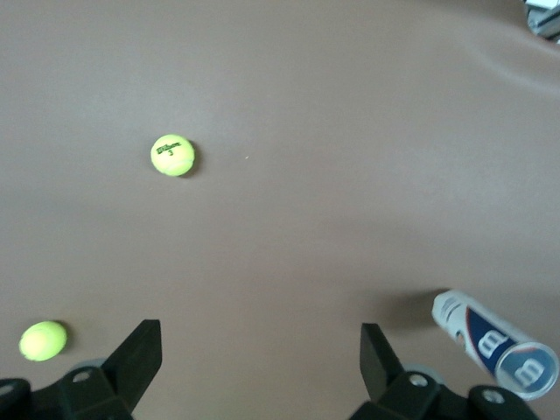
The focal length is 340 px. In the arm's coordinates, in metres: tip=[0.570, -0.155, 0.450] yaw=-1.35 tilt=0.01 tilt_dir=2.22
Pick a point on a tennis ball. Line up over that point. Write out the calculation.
Tennis ball: at (171, 152)
Spot straight below the gripper: (279, 225)
Offset right in the image ≈ -0.168 m
Offset up in the image ≈ 0.130 m
Image right, in the arm's axes = (cos(yaw), sin(yaw)) = (cos(-1.35), sin(-1.35)) = (0.219, -0.976)
Image up, in the arm's axes = (-sin(yaw), cos(yaw)) = (0.976, 0.219)
Move = offset right × image right + offset up × image up = -0.168 × (0.219, -0.976) + 0.130 × (0.976, 0.219) = (0.090, 0.192) m
Target = tip + move = (0.570, -0.155) + (0.090, 0.192) = (0.660, 0.037) m
Length of the move = √(0.090² + 0.192²) = 0.212 m
Lined up to begin with (within 0.02 m)? 0.212 ≥ 0.02, so no
